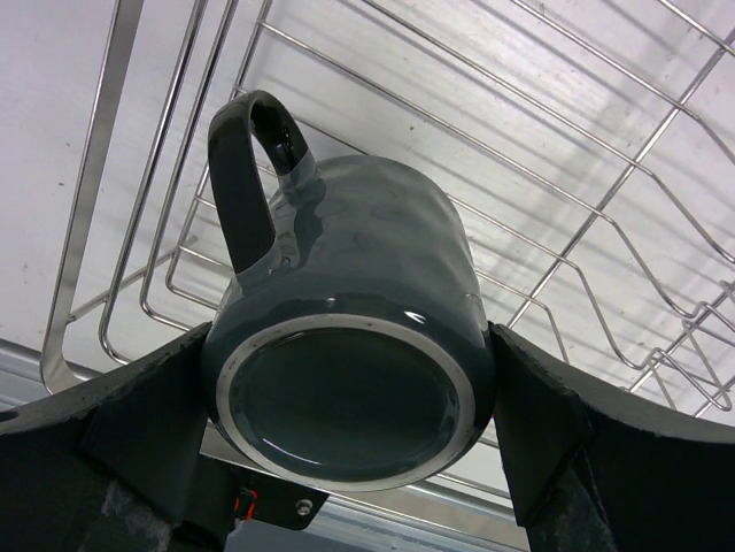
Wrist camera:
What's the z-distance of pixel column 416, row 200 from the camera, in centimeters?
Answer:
15.3
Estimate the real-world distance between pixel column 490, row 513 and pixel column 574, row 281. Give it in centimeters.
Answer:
22.4
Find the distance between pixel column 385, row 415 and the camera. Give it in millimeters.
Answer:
122
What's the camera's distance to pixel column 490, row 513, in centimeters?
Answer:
38.4
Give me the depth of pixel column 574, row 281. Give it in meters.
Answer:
0.289
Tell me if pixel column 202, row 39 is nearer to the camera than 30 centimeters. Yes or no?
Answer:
yes
